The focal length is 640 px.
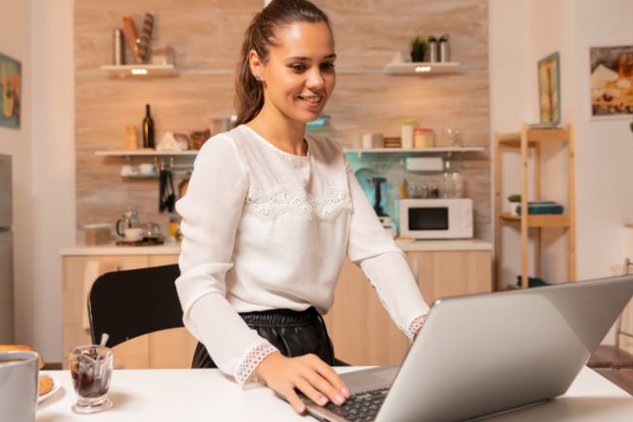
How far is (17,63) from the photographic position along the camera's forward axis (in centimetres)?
405

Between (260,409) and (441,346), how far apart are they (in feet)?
1.16

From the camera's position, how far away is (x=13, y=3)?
3998 millimetres

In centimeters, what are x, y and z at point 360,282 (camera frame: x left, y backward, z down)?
(-25, -376, 42)

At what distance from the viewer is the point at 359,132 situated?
14.2ft

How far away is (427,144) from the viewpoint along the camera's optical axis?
13.7 feet

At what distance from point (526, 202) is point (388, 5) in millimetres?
1649

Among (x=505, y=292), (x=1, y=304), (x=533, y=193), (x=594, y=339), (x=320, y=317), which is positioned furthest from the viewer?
(x=533, y=193)

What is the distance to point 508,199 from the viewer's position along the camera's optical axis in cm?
426

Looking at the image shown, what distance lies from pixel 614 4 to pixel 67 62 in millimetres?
3400

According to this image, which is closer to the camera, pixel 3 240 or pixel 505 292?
pixel 505 292

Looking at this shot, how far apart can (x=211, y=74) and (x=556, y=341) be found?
3.77 metres

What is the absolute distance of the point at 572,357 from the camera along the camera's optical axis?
92 cm

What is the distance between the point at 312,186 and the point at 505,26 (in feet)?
11.0

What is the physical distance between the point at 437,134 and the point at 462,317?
148 inches

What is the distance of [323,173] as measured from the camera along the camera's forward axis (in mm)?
1496

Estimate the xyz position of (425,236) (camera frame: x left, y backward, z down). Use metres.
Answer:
(-0.68, -3.99, 0.16)

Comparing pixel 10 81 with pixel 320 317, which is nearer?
pixel 320 317

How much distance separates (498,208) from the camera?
168 inches

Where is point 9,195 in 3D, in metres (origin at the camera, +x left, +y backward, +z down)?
(1.72, -3.62, -0.09)

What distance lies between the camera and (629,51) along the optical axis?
11.7ft

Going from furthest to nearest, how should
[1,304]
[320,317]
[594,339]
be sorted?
[1,304]
[320,317]
[594,339]

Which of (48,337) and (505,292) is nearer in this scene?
(505,292)
